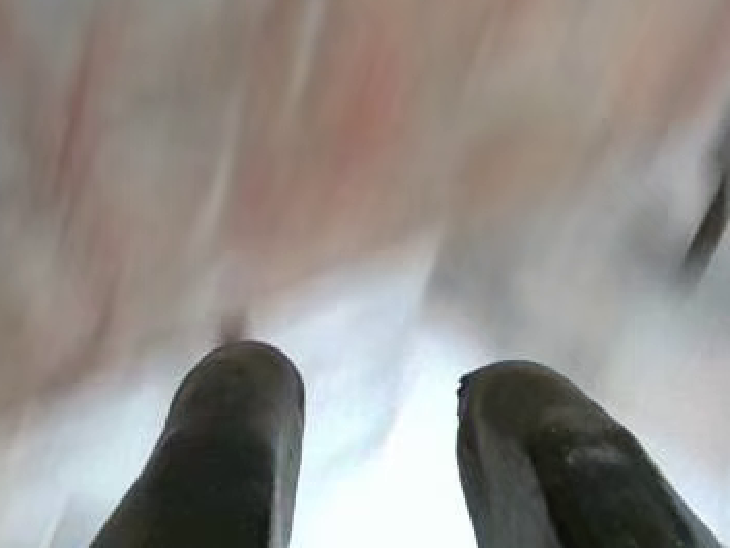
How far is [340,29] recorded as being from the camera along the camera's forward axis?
11.03 inches

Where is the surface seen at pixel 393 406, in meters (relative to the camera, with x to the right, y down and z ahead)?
(0.024, 0.116, 0.726)

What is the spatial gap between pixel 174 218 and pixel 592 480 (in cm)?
28.7

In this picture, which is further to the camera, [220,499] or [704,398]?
[704,398]

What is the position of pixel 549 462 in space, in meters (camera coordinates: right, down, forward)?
(0.016, 0.016, 0.072)

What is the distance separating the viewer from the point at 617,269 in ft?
2.69

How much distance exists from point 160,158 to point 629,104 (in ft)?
0.95

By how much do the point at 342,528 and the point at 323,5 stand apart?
507 millimetres

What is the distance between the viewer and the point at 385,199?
426 millimetres

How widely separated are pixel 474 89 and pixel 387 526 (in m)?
0.43

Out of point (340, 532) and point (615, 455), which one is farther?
point (340, 532)

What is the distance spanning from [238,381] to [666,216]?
82.0cm

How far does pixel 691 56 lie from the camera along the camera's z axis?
0.46m

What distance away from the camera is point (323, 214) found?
0.40 metres

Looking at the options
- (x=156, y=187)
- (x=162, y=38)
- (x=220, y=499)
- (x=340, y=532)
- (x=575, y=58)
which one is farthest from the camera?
(x=340, y=532)

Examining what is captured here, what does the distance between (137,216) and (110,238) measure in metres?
0.02

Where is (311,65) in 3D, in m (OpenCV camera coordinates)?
(-0.019, -0.071, 0.289)

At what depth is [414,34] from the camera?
1.000 ft

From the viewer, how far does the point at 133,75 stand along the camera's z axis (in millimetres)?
247

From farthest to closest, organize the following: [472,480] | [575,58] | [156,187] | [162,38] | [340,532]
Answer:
[340,532], [575,58], [156,187], [162,38], [472,480]

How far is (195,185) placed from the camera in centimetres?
32.1

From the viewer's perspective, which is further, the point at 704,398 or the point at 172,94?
the point at 704,398

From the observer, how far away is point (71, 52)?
0.745 ft
